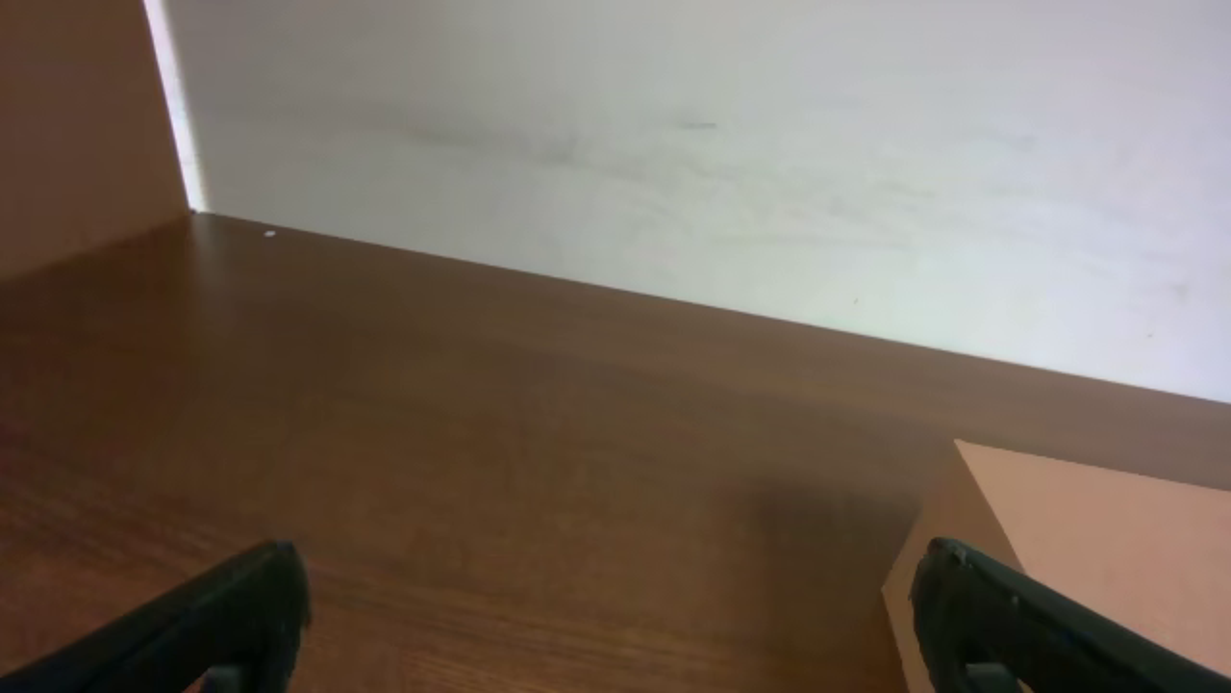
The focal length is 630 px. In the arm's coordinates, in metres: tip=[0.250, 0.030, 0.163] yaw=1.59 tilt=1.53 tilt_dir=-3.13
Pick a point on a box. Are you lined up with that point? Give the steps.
Box: pixel (1114, 539)
Where the gripper would land, going straight down: below the picture
Offset right in the picture ≈ 0.207 m
Offset up in the picture ≈ 0.110 m
Picture right, in the arm's axes = (cos(yaw), sin(yaw)) = (cos(1.59), sin(1.59)) = (-0.019, 1.000)
Picture up, in the arm's axes = (-sin(yaw), cos(yaw)) = (-1.000, -0.019)
Move = offset right × picture right + offset up × picture up = 0.207 × (-0.019, 1.000) + 0.110 × (-1.000, -0.019) = (-0.114, 0.205) m
New position = tip + move = (0.250, 0.030) + (-0.114, 0.205) = (0.136, 0.235) m
Length of the move = √((-0.114)² + 0.205²) = 0.235 m
Lined up (within 0.02 m)? 0.235 ≥ 0.02, so no
